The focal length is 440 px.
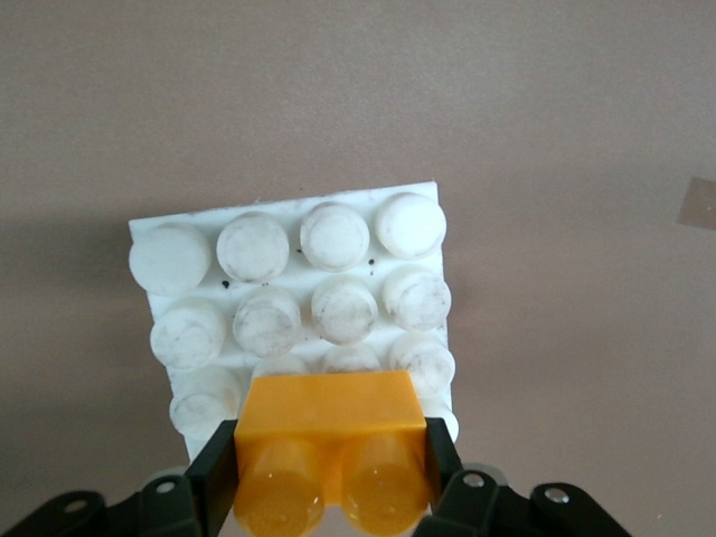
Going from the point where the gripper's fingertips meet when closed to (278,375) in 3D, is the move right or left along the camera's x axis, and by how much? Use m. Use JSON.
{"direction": "left", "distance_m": 0.024}

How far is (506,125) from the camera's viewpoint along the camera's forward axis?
0.19 meters

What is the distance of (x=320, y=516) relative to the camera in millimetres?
126

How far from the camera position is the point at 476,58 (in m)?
0.18

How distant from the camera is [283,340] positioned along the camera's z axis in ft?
0.59

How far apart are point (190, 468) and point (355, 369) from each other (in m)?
0.07

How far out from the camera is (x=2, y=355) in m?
0.18

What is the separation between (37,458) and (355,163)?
0.19 m

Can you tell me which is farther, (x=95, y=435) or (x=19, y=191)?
(x=95, y=435)

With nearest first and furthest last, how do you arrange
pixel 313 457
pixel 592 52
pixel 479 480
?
1. pixel 479 480
2. pixel 313 457
3. pixel 592 52

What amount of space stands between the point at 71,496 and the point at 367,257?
12.3 centimetres

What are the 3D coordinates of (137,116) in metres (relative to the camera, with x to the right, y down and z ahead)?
(-0.087, -0.061, 0.167)

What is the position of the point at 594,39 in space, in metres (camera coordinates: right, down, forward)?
(0.102, -0.103, 0.188)

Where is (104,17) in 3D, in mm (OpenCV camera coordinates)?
(-94, -94, 158)

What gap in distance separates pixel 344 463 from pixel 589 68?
0.633 feet

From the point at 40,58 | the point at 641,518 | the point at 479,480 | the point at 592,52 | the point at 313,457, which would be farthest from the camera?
the point at 641,518

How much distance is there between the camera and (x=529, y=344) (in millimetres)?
221

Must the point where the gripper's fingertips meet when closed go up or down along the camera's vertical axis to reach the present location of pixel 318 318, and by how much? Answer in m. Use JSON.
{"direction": "up", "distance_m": 0.044}

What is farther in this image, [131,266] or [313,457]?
[131,266]

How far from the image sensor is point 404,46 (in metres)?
0.18

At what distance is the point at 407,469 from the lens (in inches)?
5.02

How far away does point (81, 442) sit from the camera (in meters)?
0.20

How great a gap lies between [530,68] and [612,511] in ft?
0.84

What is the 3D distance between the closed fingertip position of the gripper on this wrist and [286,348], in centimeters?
4.1

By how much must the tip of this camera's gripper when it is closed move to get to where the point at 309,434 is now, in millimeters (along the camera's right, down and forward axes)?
(-6, -11, -28)

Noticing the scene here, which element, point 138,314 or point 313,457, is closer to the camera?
point 313,457

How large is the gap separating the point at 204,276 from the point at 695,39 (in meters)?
0.24
